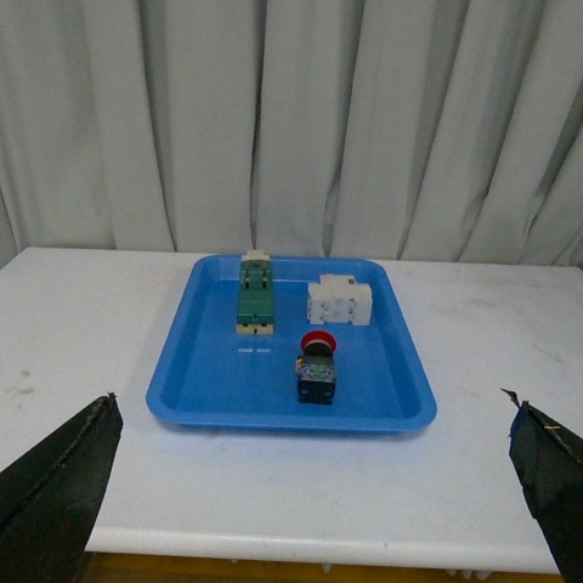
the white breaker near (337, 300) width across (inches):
3.0
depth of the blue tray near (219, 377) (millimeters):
505
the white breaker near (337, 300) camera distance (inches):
22.7
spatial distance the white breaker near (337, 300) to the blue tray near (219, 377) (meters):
0.170
